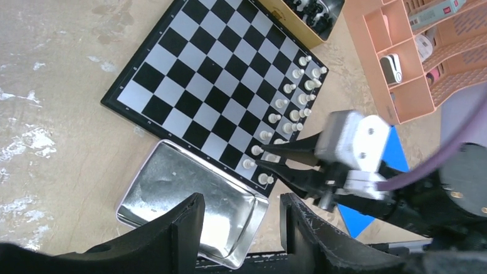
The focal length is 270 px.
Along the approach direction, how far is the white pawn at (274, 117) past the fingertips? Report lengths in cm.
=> approx. 26.2 cm
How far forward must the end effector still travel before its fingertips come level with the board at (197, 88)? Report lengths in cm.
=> approx. 25.5 cm
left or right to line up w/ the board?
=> left
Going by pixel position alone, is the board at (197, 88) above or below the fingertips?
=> above
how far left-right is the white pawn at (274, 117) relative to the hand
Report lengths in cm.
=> 3.3 cm to the right
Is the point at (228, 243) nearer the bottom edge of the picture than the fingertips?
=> yes
